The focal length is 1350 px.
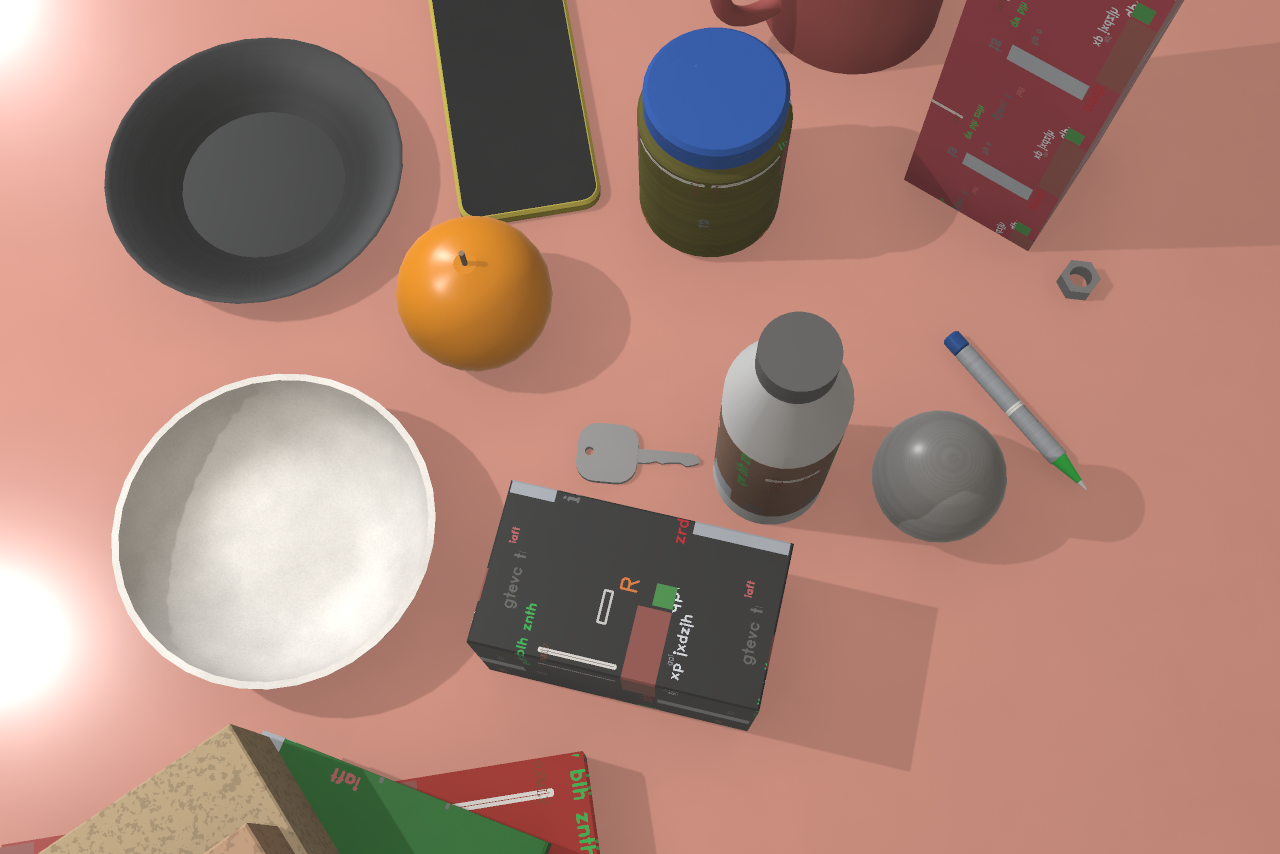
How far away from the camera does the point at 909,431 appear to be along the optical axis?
0.568 meters

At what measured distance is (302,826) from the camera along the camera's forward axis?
487 mm

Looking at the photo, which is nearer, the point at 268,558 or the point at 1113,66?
the point at 1113,66

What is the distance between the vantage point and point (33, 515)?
2.008 ft

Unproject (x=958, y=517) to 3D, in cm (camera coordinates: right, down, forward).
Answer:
(13.1, 3.7, 55.8)

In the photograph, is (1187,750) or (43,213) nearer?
(1187,750)

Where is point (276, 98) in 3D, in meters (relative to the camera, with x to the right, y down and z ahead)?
(-0.180, -0.163, 0.669)

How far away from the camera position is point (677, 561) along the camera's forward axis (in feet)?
1.717

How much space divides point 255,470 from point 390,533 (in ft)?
0.230

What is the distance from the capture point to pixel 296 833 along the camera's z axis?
0.471m

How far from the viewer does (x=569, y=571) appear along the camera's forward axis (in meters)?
0.523

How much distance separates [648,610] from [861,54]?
1.011 ft

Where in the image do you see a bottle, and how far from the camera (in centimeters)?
(782, 419), 49.1 centimeters

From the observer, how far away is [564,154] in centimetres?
65.6

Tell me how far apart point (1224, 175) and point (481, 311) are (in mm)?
367

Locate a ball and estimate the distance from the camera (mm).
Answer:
[939,476], 554 mm

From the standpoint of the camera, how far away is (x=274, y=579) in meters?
0.597

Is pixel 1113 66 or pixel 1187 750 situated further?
pixel 1187 750

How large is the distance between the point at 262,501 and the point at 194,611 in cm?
5.7
